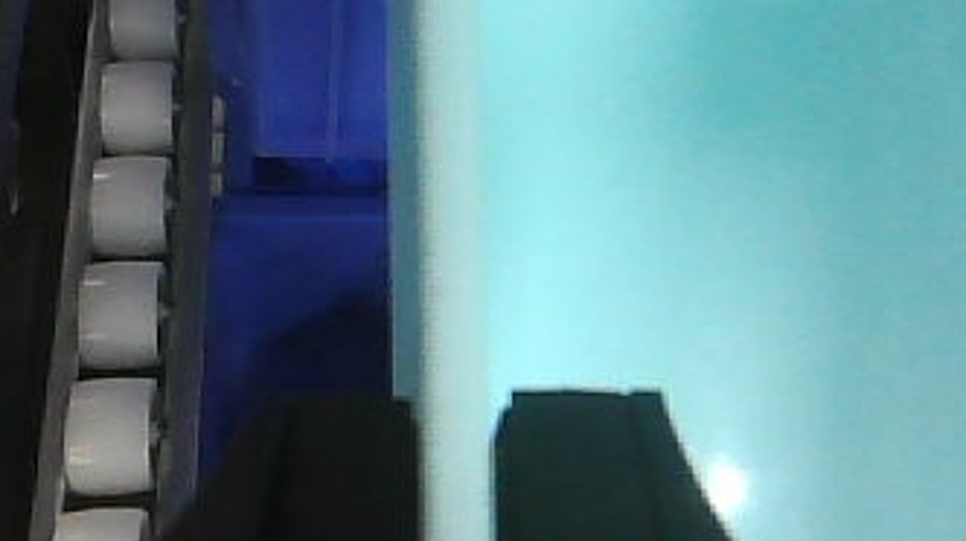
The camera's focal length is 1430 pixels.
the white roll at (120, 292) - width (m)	0.022
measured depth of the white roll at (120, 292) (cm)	41.9
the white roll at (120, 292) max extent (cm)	3.2
